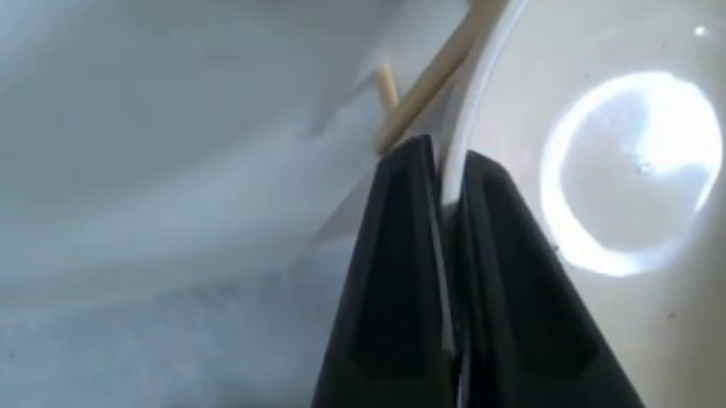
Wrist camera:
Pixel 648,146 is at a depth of 6.7 inches.
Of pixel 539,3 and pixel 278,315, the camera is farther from pixel 278,315.
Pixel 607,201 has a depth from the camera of 6.7 inches.
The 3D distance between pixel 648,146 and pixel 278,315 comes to 26.7 inches.
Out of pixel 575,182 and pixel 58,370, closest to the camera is pixel 575,182.
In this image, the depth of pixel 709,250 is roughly 6.9 inches.
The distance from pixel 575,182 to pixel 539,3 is 2.1 inches.
